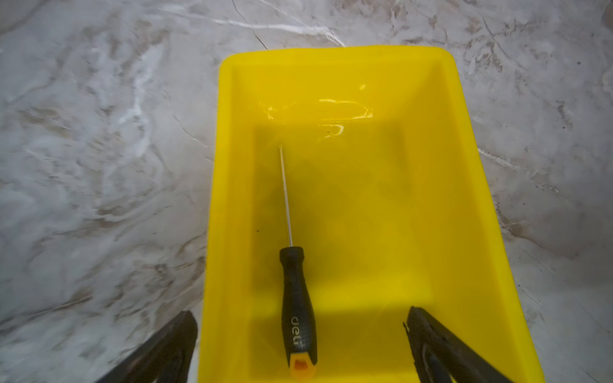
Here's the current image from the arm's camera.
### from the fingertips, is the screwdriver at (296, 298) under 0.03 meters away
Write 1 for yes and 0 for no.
0

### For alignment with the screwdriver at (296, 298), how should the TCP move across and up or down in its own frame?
left 0.005 meters, down 0.058 meters

